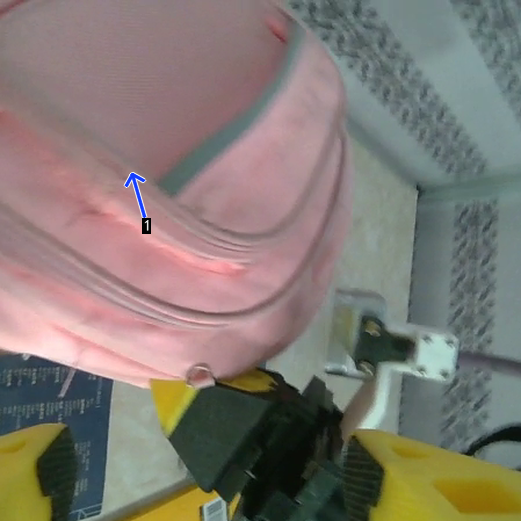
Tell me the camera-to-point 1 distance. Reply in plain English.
Maybe 17.5 centimeters.
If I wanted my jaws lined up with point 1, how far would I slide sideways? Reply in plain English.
3.0 centimeters to the left or so.
